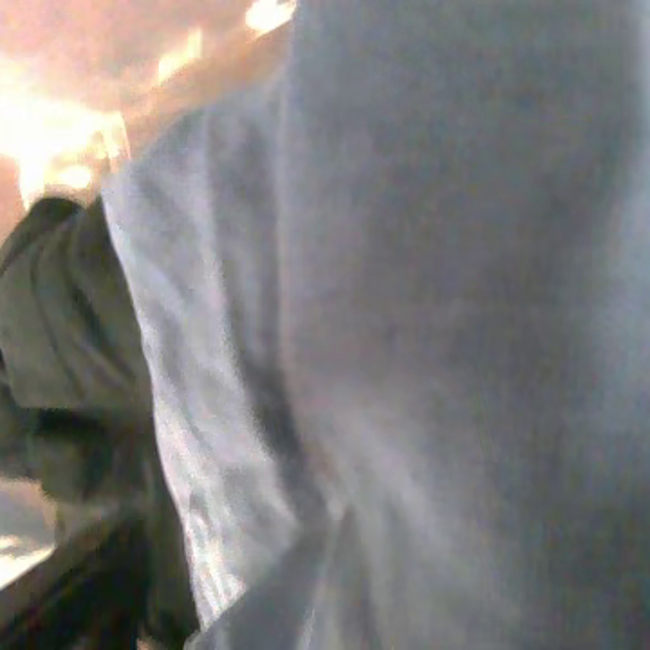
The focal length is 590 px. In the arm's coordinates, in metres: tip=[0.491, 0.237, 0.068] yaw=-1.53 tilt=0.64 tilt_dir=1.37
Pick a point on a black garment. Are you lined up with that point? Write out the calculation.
Black garment: at (46, 372)
Spot straight below the gripper: (356, 536)
Gap right in the picture ≈ -0.145 m
Gap up in the picture ≈ -0.011 m (as if seen from straight overhead; perspective puts the point's pixel above the landing spot)
Picture right, in the arm's axes = (cos(yaw), sin(yaw)) = (cos(-1.53), sin(-1.53)) = (0.041, -0.999)
Picture up, in the arm's axes = (-sin(yaw), cos(yaw)) = (0.999, 0.041)
Move = gap right · picture right + gap up · picture up = -0.145 · (0.041, -0.999) + (-0.011) · (0.999, 0.041) = (-0.017, 0.144) m
Goal = tip + move = (0.491, 0.237) + (-0.017, 0.144) = (0.474, 0.381) m
Length of the move = √((-0.017)² + 0.144²) = 0.145 m
Lined up (within 0.02 m)? 0.145 ≥ 0.02, so no
